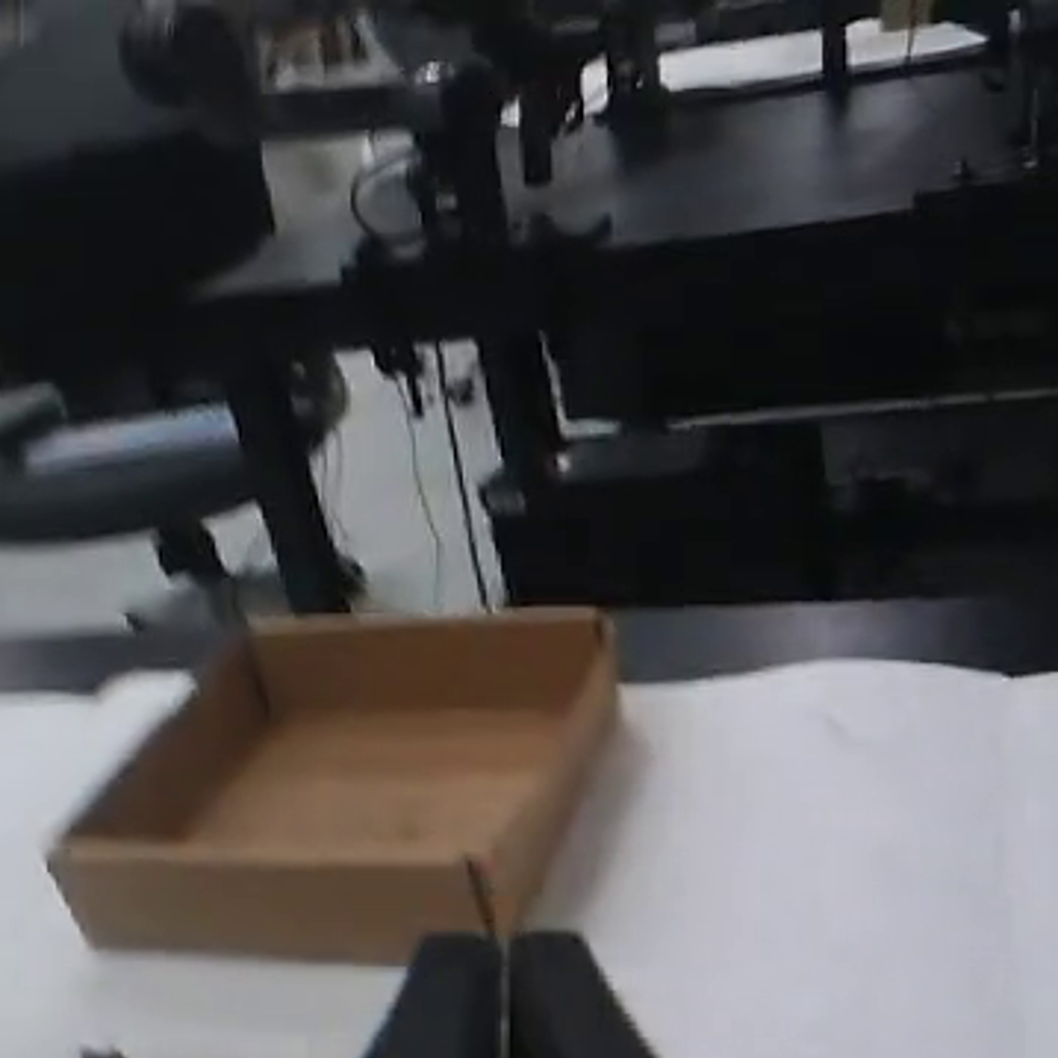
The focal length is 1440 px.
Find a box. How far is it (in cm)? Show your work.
Position in the image: (361, 788)
Endpoints: (96, 798), (579, 783)
Size in pixels = √((579 − 96)² + (798 − 783)²) = 483 px
Physical size ≈ 13.8 cm
Depth = focal length × physical size / size in pixels = 1440 × 13.8 / 483 = 41.1 cm
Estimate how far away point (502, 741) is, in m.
0.454
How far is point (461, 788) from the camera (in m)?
0.434
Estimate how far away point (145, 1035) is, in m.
0.352
